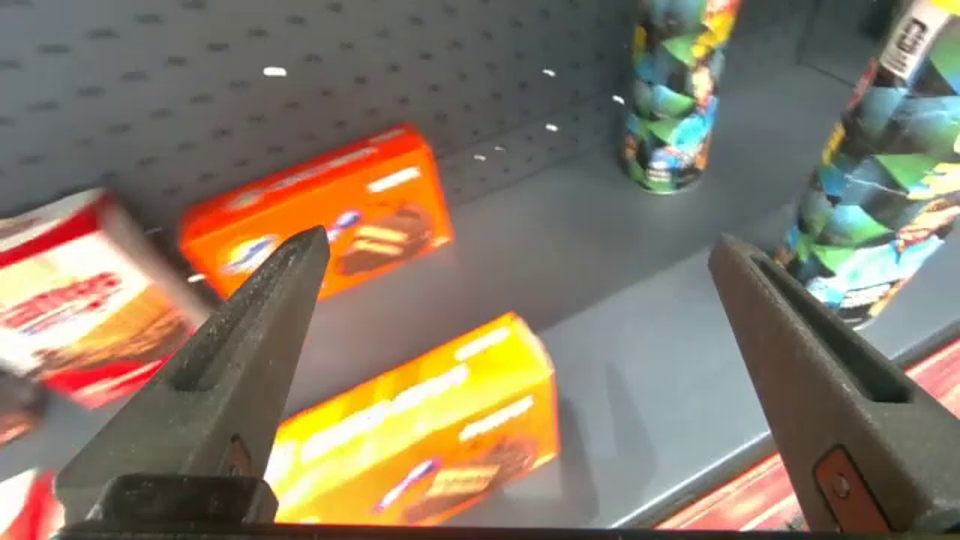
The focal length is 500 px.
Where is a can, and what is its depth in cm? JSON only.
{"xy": [684, 27], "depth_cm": 31.6}
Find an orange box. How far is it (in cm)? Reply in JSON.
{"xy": [474, 383], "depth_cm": 22.0}
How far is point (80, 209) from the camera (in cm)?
28.2
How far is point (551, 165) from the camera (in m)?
0.46
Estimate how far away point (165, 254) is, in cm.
34.6
